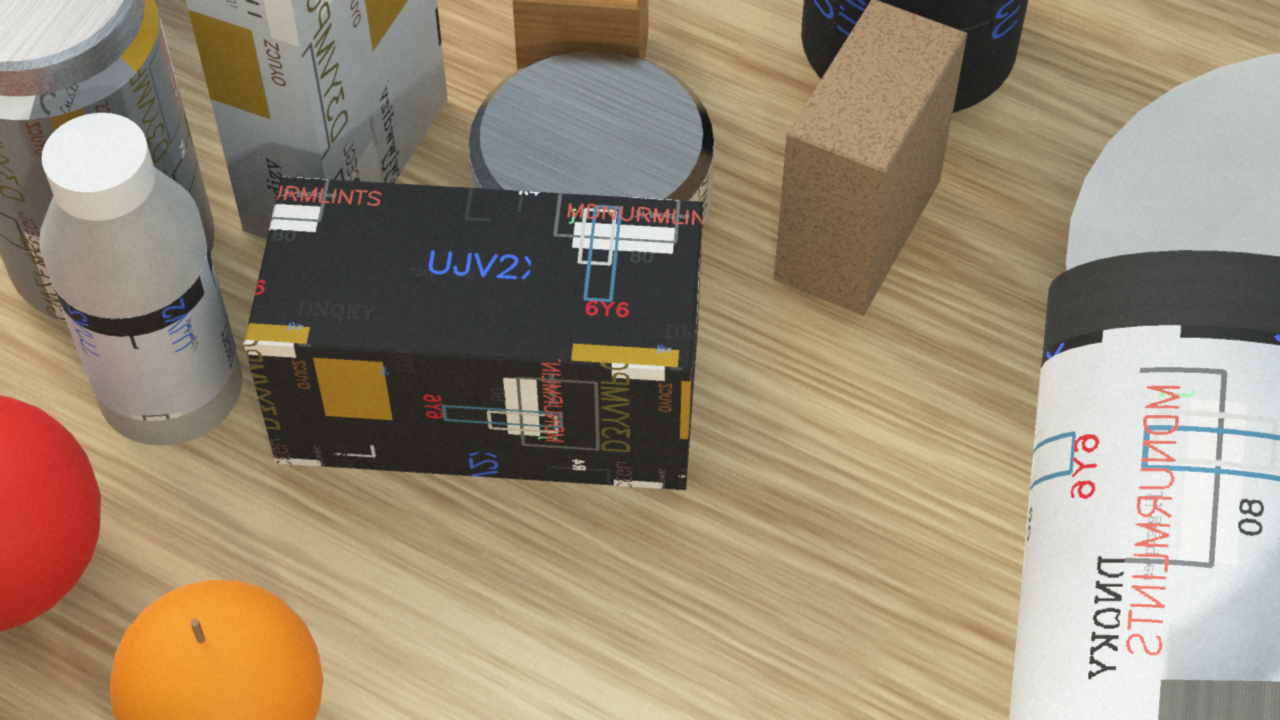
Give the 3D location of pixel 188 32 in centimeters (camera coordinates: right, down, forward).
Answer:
(-17.2, -12.5, 79.6)

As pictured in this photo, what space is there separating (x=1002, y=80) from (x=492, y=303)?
239 mm

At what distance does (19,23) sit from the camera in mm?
619

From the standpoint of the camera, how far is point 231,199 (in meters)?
0.749

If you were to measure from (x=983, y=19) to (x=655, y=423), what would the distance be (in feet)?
0.647

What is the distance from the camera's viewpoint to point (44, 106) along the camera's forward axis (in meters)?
0.624

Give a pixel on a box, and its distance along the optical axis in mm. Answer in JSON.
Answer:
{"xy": [866, 155], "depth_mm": 659}

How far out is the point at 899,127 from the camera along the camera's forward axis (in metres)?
0.666

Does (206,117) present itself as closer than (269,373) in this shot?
No

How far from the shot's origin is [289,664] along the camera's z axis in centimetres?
59.2

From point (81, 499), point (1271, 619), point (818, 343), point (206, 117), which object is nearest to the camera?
point (1271, 619)

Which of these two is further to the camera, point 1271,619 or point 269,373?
point 269,373

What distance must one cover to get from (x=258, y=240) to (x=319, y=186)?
84mm

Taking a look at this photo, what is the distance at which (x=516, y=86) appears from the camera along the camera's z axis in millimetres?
733

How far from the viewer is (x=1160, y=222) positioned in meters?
0.730

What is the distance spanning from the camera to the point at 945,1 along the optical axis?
2.347 ft

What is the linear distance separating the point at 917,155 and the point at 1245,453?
32.1 cm

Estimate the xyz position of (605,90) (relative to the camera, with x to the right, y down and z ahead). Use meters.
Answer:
(-0.012, -0.094, 0.732)
